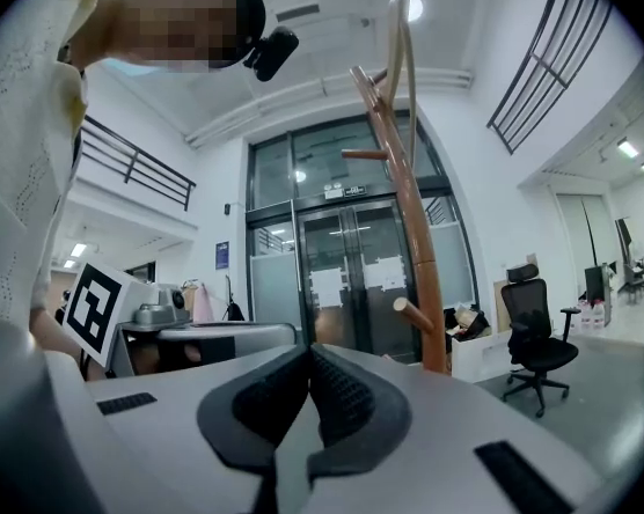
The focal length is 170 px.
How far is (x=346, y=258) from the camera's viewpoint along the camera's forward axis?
2.67m

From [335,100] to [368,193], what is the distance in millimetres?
2273

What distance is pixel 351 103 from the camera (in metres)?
2.83

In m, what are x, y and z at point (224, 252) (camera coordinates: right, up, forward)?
(-1.636, 0.068, 2.675)

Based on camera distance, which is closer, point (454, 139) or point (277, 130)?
point (454, 139)

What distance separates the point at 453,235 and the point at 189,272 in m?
4.64

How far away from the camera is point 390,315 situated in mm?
2440

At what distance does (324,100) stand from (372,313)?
4.19m

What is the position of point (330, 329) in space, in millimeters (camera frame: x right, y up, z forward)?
(140, -1105, 2562)

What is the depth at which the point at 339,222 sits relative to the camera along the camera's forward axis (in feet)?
9.06

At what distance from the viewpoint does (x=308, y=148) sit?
3.30m

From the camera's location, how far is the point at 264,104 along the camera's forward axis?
9.502 feet

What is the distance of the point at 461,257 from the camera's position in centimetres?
238.8

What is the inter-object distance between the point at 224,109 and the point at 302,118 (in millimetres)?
1888

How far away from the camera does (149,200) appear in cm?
195.3
